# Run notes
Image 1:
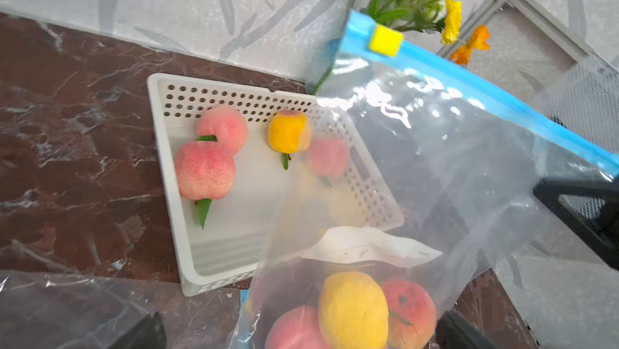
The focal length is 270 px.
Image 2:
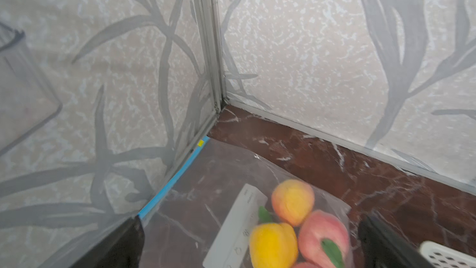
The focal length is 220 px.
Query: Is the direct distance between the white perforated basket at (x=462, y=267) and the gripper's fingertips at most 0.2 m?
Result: No
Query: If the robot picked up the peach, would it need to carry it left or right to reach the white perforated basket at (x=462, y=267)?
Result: Right
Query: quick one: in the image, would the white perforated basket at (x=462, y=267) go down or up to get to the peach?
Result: Up
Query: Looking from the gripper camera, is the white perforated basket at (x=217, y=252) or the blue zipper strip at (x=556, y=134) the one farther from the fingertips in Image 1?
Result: The white perforated basket
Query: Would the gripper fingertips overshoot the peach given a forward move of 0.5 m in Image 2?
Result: Yes
